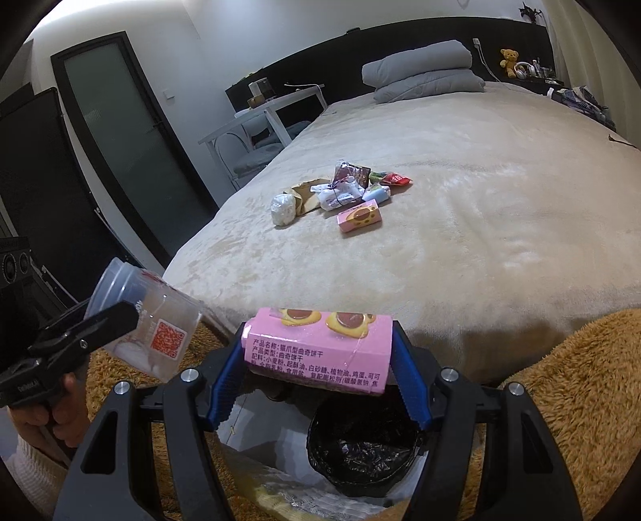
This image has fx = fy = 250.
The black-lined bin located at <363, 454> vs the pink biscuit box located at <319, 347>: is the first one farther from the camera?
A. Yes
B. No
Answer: A
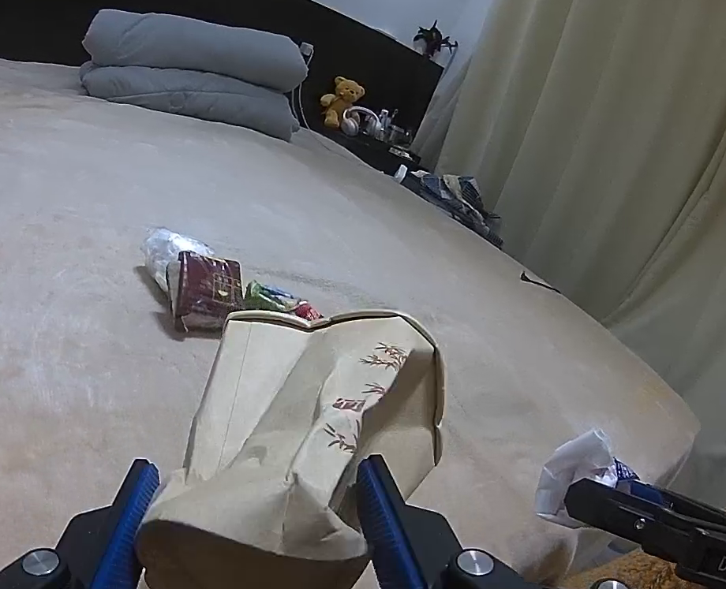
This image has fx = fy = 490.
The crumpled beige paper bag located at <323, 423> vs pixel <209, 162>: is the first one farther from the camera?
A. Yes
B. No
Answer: B
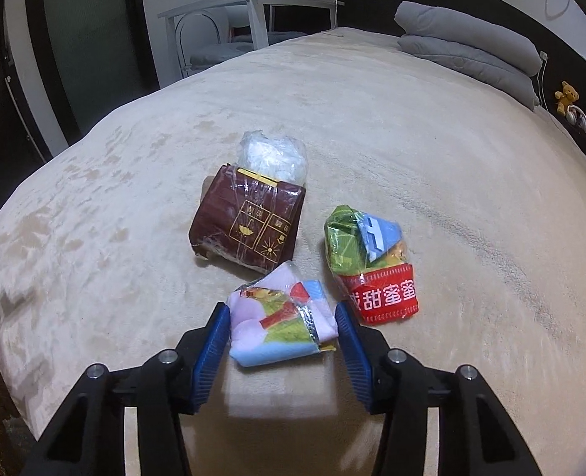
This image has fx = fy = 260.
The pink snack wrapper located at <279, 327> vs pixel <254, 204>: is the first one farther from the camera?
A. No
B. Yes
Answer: A
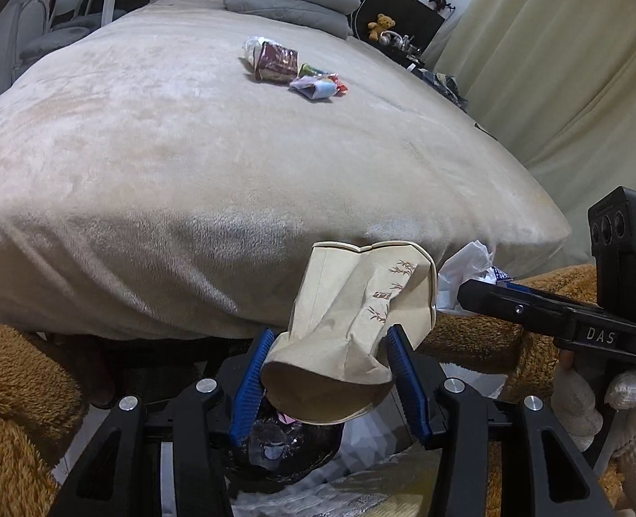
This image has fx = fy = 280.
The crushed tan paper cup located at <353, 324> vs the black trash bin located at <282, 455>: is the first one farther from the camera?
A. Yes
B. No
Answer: B
